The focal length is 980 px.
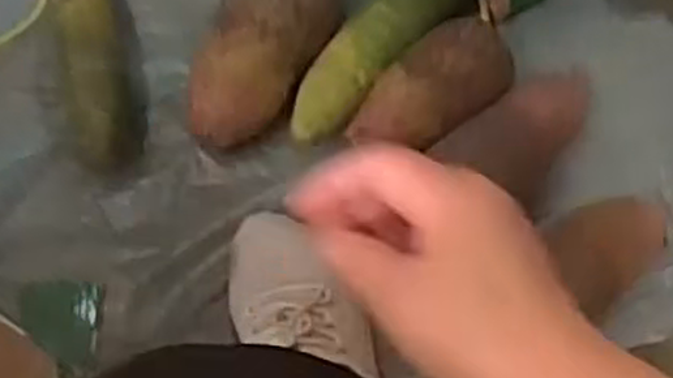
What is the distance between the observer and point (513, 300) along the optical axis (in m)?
0.322

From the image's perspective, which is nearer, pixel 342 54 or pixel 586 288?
pixel 586 288

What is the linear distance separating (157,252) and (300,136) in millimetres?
145

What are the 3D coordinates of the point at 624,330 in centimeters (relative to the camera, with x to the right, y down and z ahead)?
(21.4, 10.5, 71.9)

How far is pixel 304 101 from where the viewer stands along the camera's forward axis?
2.531ft

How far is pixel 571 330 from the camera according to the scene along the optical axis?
318 mm

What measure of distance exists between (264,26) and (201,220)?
16.1 cm

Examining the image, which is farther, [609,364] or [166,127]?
[166,127]

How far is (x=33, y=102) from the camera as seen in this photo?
847mm

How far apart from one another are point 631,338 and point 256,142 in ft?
1.090

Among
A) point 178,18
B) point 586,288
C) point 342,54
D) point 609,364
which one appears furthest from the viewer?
point 178,18

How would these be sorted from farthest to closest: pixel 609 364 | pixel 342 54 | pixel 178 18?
pixel 178 18 → pixel 342 54 → pixel 609 364

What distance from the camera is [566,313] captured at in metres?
0.322

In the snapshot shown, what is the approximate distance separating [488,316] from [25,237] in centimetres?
53.5

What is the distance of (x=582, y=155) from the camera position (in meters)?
0.789

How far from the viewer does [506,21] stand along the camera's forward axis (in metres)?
0.835

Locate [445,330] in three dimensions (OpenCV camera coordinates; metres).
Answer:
(0.037, 0.048, 0.333)

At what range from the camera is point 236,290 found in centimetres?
70.8

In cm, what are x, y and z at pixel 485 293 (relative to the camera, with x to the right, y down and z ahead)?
(5.0, 3.5, 32.6)

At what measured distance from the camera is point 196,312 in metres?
0.762

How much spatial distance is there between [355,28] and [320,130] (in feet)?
0.290

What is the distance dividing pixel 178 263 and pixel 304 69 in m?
0.182

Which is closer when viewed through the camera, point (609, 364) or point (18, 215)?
point (609, 364)
